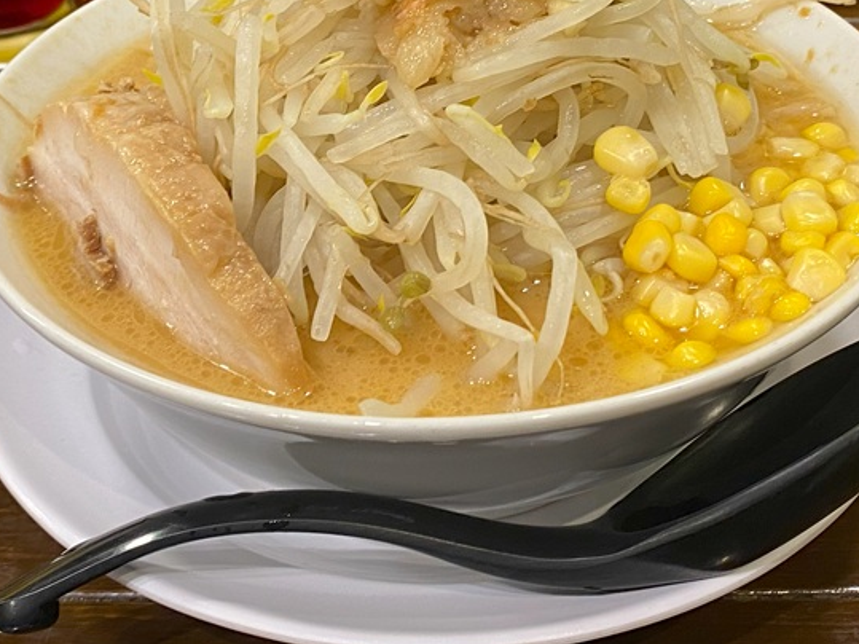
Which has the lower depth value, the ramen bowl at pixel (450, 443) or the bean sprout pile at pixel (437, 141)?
the ramen bowl

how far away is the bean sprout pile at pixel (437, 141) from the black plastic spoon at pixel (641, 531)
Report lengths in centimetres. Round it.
10 cm

